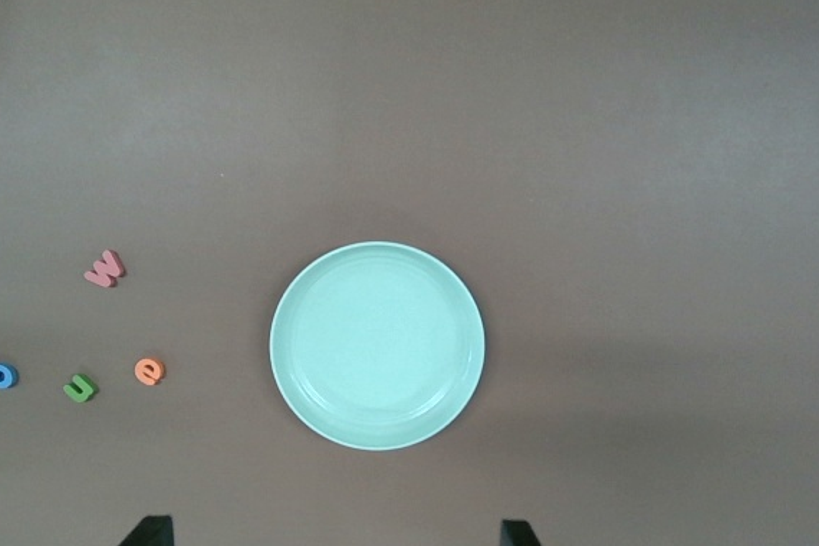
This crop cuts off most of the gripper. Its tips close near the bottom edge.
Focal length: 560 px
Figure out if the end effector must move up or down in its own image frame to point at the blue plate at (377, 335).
up
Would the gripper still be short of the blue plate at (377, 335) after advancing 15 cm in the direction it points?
yes
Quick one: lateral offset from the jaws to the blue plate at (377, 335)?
right: 1.3 cm
